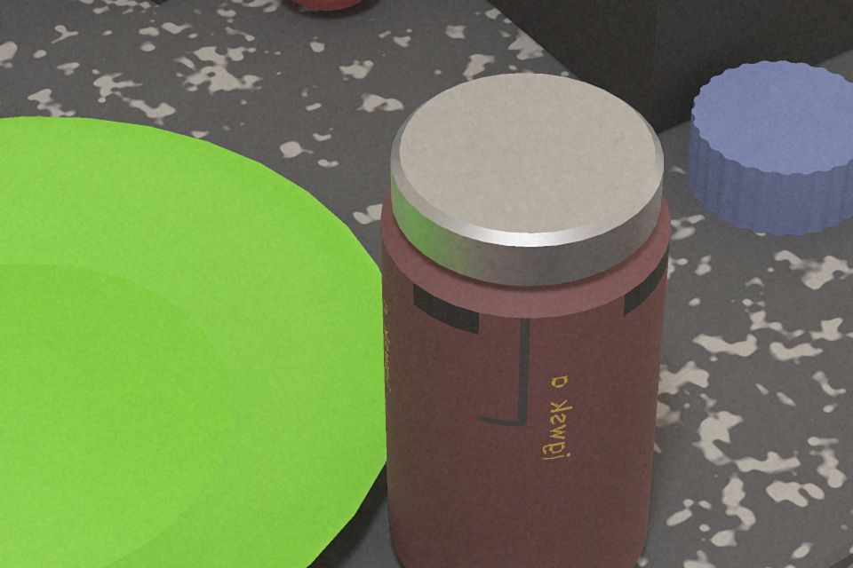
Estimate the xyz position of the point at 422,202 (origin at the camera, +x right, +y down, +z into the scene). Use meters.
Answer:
(-0.001, -0.017, 0.512)

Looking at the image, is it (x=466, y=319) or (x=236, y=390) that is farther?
(x=236, y=390)

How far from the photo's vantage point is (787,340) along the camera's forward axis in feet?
2.166

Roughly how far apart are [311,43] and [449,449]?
0.815ft

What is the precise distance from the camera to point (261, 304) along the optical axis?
658mm

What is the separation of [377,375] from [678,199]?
12.9 centimetres

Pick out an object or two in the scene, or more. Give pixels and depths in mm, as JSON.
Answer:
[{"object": "cap", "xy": [774, 147], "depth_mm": 686}]

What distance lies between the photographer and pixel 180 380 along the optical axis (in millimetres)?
644

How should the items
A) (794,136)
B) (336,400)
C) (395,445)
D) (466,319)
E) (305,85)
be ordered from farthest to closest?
(305,85) > (794,136) > (336,400) > (395,445) > (466,319)

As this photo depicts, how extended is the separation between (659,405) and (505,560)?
0.094 meters

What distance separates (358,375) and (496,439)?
0.094 metres

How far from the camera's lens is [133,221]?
68.4 centimetres

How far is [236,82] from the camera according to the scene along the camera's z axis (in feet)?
2.458

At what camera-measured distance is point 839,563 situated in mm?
603

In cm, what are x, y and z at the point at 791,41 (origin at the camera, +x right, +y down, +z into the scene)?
(11.2, -7.5, 73.8)

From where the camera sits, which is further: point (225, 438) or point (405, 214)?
point (225, 438)

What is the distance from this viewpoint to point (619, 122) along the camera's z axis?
531 millimetres

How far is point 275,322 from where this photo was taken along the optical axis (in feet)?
2.139
